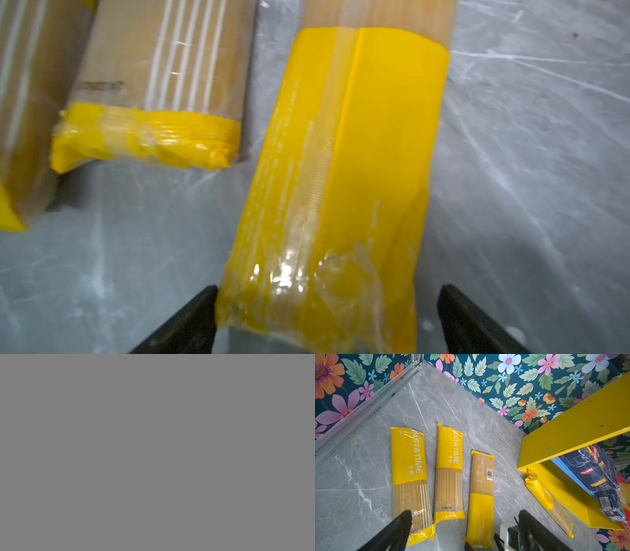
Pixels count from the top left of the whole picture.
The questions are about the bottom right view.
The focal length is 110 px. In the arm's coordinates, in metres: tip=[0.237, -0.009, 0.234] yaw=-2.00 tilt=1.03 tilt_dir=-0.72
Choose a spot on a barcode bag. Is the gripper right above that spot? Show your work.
Barcode bag: at (482, 476)
Where the gripper would land: (427, 517)
Gap right in the picture ≈ 0.154 m
Gap up in the picture ≈ 0.107 m
Picture right, in the arm's axes = (cos(yaw), sin(yaw)) = (cos(-2.00), sin(-2.00)) = (-0.416, -0.909)
Picture up, in the arm's axes = (-sin(yaw), cos(yaw)) = (0.909, -0.416)
Move = gap right × picture right + gap up × picture up = 0.154 × (-0.416, -0.909) + 0.107 × (0.909, -0.416) = (0.033, -0.184) m
Goal = tip + move = (0.237, -0.009) + (0.033, -0.184) = (0.270, -0.193) m
Length of the move = √(0.033² + (-0.184)²) = 0.187 m
Lined up (within 0.02 m)? 0.187 ≥ 0.02, so no
